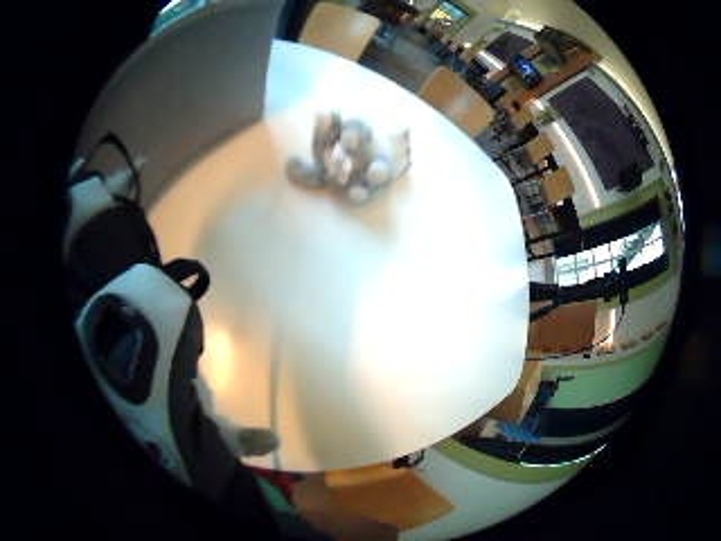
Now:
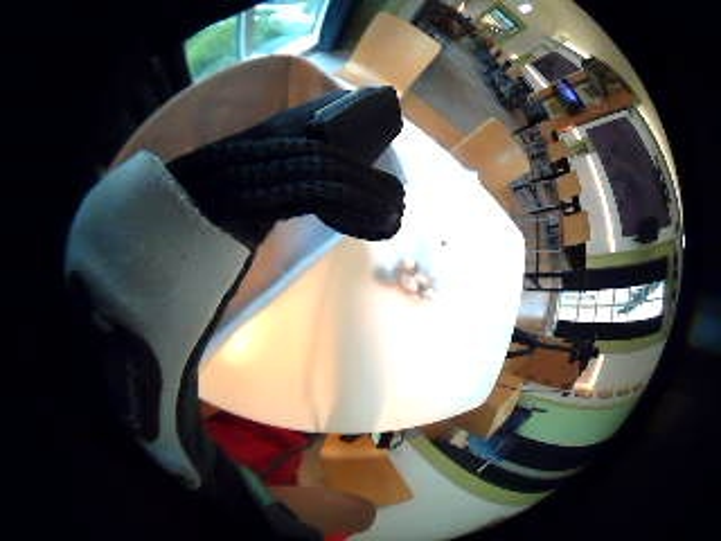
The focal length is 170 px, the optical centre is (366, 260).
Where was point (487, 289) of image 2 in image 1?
[486, 222]
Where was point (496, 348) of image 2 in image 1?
[518, 307]
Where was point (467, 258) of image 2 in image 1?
[447, 176]
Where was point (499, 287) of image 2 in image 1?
[499, 223]
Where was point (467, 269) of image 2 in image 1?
[451, 189]
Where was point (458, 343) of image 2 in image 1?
[469, 296]
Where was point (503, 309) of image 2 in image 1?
[513, 254]
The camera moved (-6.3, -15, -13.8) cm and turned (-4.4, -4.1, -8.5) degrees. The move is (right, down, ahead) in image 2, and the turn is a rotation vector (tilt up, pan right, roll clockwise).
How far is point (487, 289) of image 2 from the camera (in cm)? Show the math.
Match in image 1: (486, 222)
Lens distortion: too large to triangulate
Estimated depth ≈ 42.5 cm
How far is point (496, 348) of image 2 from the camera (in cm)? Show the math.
Match in image 1: (518, 307)
Lens distortion: too large to triangulate
Estimated depth ≈ 43.7 cm
